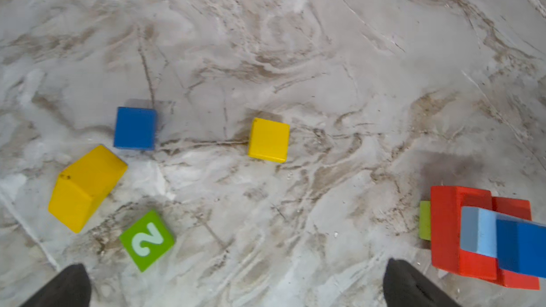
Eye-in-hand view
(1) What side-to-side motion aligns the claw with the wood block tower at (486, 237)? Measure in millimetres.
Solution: 172 mm right
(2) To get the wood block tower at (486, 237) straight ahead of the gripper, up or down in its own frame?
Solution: down
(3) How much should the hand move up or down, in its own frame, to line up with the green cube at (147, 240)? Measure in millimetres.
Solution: 89 mm down
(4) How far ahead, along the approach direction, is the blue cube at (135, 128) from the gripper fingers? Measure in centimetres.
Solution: 14.4 cm
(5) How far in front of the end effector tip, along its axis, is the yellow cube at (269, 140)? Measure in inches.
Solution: 5.9 in
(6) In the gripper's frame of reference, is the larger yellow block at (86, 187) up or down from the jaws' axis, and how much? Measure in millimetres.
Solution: 50 mm down
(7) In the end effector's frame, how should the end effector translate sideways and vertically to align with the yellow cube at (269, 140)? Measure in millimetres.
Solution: 27 mm right, then 42 mm down
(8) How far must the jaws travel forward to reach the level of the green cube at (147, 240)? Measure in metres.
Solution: 0.096 m
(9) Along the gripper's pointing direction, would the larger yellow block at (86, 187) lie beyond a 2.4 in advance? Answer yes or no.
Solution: yes
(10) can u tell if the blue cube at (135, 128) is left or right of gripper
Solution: left
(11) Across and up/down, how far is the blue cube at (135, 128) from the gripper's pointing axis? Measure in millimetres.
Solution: 79 mm left, then 27 mm down
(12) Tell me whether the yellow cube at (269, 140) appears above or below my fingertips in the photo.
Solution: above
